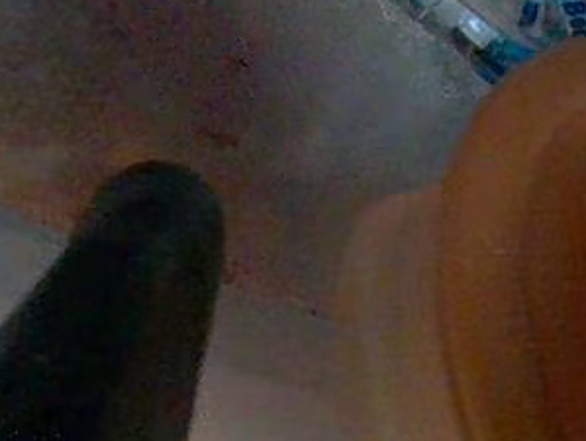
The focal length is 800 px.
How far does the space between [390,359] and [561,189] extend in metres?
0.03

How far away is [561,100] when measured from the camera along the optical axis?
0.11 meters

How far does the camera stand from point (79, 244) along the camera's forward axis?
0.09 m

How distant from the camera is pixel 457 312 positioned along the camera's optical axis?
8.7 cm

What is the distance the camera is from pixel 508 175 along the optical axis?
100mm

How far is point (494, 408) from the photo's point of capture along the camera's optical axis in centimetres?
8.1

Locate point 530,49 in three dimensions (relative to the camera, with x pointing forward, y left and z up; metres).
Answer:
(0.198, -0.061, 0.044)

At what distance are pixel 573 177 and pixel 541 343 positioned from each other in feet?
0.09

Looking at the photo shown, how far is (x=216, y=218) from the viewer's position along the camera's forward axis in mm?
108

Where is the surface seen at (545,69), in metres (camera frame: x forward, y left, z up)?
(0.117, -0.039, 0.023)

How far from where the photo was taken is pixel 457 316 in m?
0.09

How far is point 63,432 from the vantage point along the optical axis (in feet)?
0.22

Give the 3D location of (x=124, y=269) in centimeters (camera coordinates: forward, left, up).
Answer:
(8.2, 1.7, -0.5)

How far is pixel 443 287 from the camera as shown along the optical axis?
0.294ft
